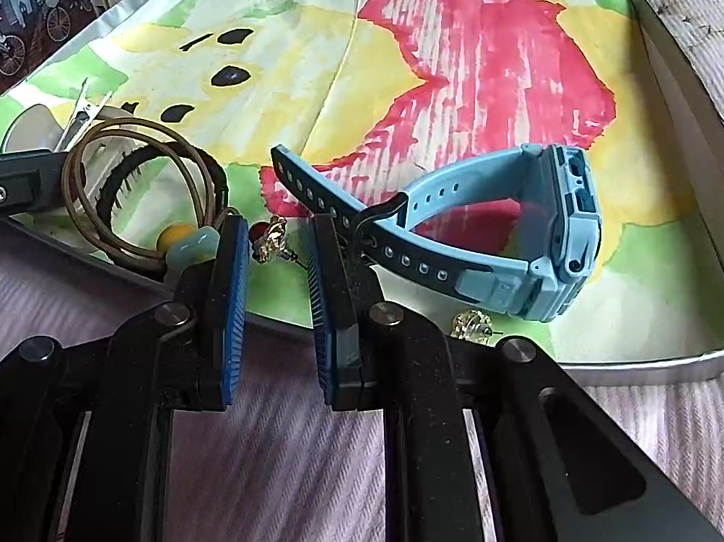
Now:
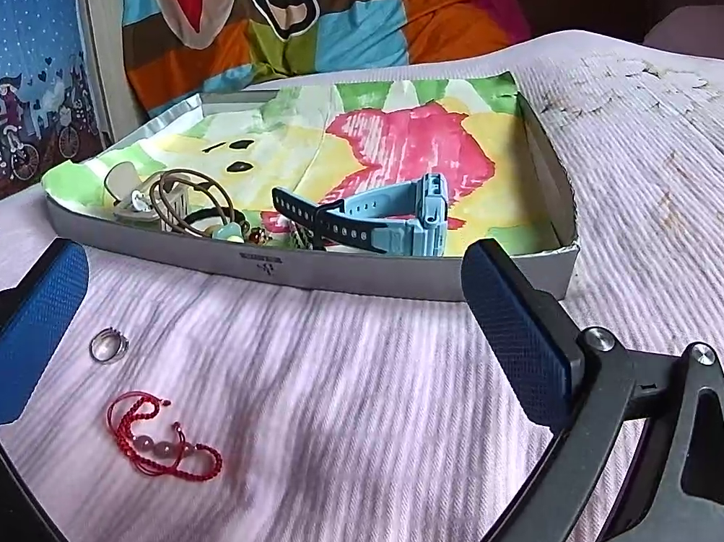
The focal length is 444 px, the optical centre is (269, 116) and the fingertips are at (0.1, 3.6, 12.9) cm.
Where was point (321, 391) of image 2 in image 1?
out of view
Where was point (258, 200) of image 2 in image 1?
[257, 142]
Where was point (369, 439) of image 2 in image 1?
out of view
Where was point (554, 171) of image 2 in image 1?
[706, 128]
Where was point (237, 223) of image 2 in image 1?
[215, 224]
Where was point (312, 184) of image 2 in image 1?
[341, 112]
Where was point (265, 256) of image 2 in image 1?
[263, 326]
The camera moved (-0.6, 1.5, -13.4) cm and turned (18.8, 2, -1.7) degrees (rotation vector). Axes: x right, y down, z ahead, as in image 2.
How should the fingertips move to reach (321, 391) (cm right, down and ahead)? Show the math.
In image 1: out of view, so can't triangulate
Depth ≈ 16.1 cm
Right of the camera ≈ 2.2 cm
Down from the camera ≈ 11.6 cm
From the fingertips = (right, down, depth) − fingertips = (2.2, 11.6, 16.1) − (0.1, 3.6, 12.9) = (2.1, 8.0, 3.2) cm
Between the fingers? no
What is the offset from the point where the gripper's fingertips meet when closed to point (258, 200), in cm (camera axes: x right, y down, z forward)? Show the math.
In image 1: (257, 142)
Lens distortion: small
Corrected for the turn = (257, 142) rotated by (-18.8, -2, 1.7) degrees = (237, 296)
Parallax in y = 296 − 200 = 96 px
Pixels from centre = 296 − 116 = 180 px
Depth = (focal length × move down − pixels from centre × move ahead) / parallax = (444 × 1.5 − 180 × (-13.4)) / 96 = (666 − (-2412)) / 96 = 3078 / 96 = 32.1 cm
Right of the camera = (x − centre x) × depth / focal length = (258 − 269) × 32.1 / 444 = -0.8 cm
Down from the camera = (y − centre y) × depth / focal length = (200 − 116) × 32.1 / 444 = 6.1 cm
From the fingertips = (right, down, depth) − fingertips = (-0.8, 6.1, 32.1) − (0.1, 3.6, 12.9) = (-0.9, 2.5, 19.2) cm
Between the fingers? no
